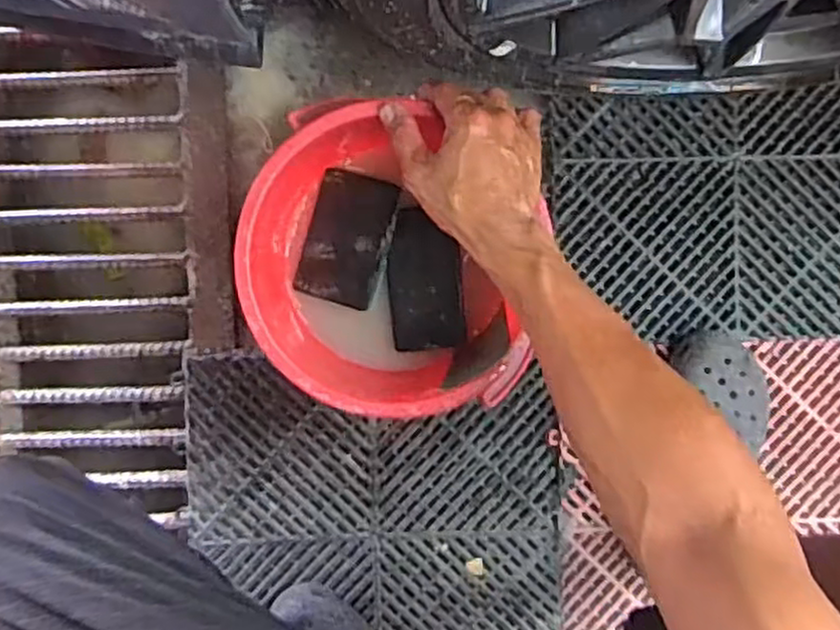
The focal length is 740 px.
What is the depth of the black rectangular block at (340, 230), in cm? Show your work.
Edge pixels: (366, 175), (329, 302)
Physical size ≈ 12.1 cm
Size in pixels = √((366 − 329)² + (302 − 175)²) = 132 px
Depth = focal length × physical size ÷ size in pixels = 740 × 12.1 ÷ 132 = 67.8 cm
